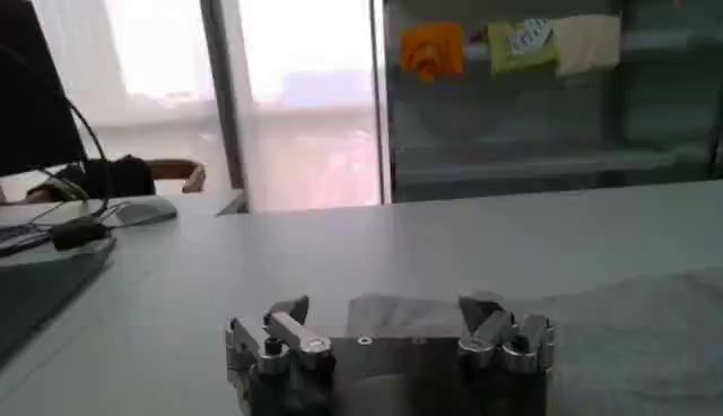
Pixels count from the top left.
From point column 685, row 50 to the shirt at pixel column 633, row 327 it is 1280 mm.
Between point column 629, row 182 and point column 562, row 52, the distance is 663 mm.
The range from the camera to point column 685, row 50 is 1129 mm.
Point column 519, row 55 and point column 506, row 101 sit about 420 mm from each other.
